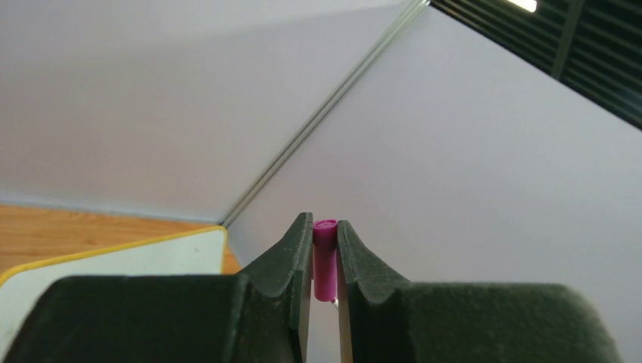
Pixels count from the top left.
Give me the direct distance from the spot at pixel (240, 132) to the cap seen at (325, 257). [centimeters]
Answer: 79.9 cm
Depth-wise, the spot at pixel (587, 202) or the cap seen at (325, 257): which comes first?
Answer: the cap seen at (325, 257)
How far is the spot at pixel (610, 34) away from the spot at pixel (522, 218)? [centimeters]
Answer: 240.6 cm
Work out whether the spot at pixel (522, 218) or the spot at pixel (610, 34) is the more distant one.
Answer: the spot at pixel (610, 34)
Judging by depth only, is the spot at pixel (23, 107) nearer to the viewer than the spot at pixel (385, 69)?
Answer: yep
